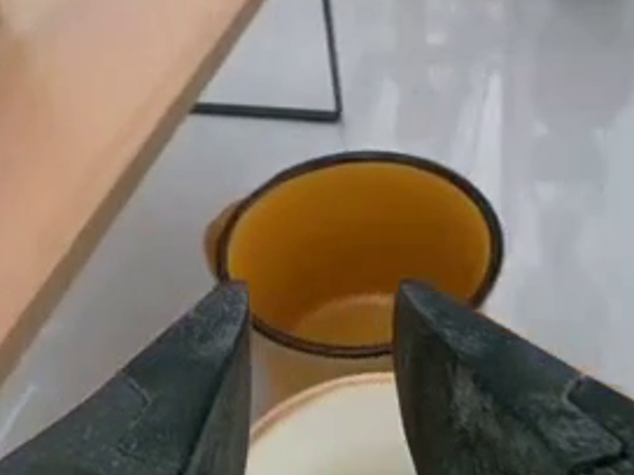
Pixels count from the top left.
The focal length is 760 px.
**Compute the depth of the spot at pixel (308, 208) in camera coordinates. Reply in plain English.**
That's 344 mm.

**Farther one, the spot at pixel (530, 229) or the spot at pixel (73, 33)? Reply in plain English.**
Farther: the spot at pixel (530, 229)

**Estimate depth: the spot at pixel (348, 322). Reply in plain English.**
Estimated at 380 mm.

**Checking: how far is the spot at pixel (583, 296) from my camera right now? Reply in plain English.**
About 397 mm from the camera.

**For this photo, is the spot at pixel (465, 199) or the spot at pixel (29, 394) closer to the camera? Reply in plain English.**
Closer: the spot at pixel (465, 199)

